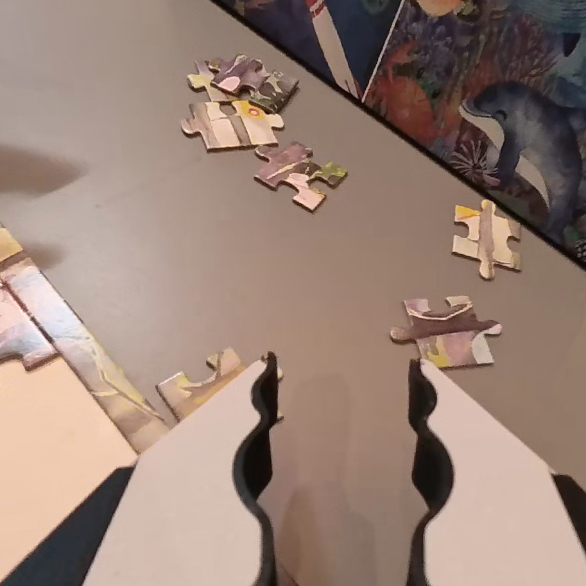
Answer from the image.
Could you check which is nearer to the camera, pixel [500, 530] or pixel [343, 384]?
pixel [500, 530]
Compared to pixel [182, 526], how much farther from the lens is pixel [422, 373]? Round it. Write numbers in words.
four centimetres
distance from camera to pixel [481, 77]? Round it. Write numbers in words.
twenty-six centimetres
